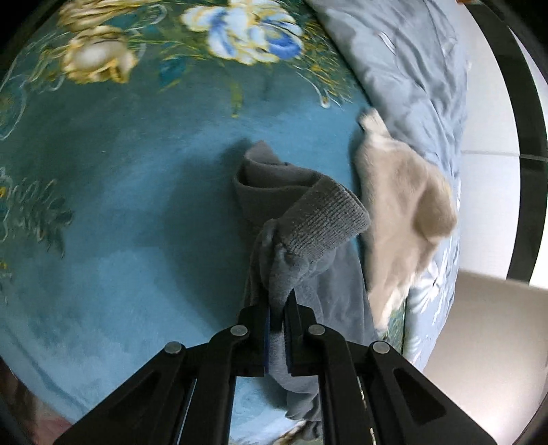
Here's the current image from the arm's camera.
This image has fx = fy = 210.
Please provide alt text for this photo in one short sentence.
A grey ribbed knit item and a beige fluffy item lie on a blue floral fabric.
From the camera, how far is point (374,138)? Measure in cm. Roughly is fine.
32 centimetres
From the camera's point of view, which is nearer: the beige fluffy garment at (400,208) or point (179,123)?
Point (179,123)
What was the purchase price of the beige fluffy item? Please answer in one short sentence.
The price of the beige fluffy item cannot be determined from the photo.
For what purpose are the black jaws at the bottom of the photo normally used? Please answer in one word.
Gripping
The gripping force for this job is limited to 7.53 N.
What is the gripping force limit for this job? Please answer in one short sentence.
The gripping force limit is 7.53 N.
